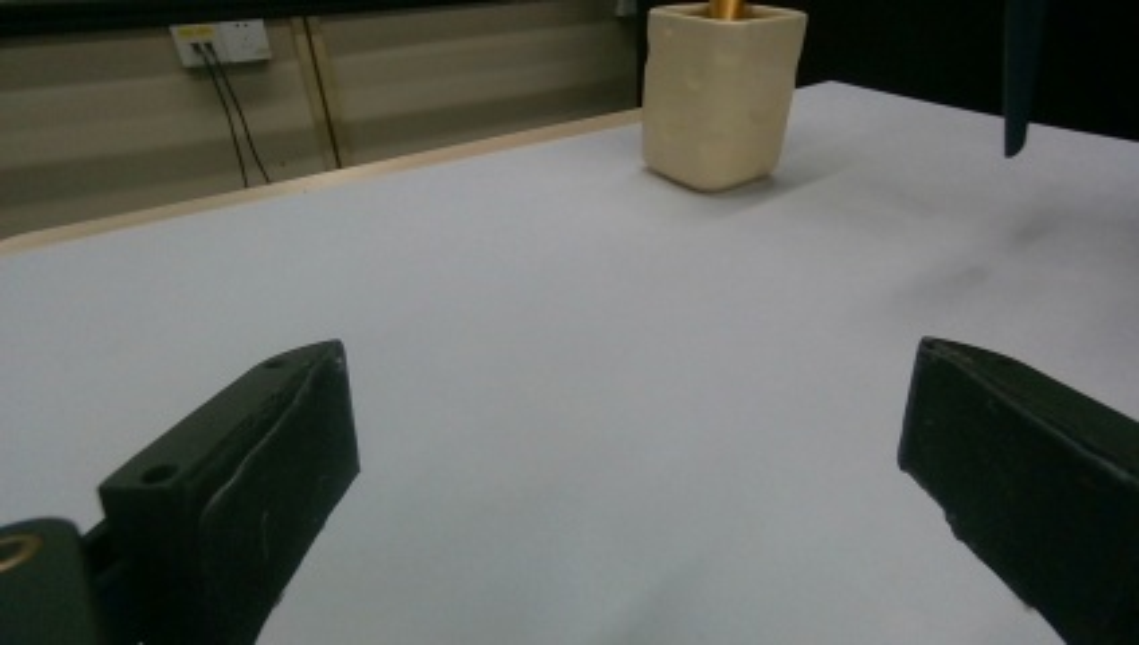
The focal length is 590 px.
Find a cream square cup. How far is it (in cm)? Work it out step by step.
Pixel: (723, 87)
Opposite edges: (643, 91), (790, 101)
Apparent size = sqrt((790 - 643)**2 + (101 - 91)**2) = 147 px
Real size ~ 9.8 cm
Depth = focal length * real size / apparent size = 590 * 9.8 / 147 = 39.3 cm
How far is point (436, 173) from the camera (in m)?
0.441
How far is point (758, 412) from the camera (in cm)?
22.7
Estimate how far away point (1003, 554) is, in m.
0.075
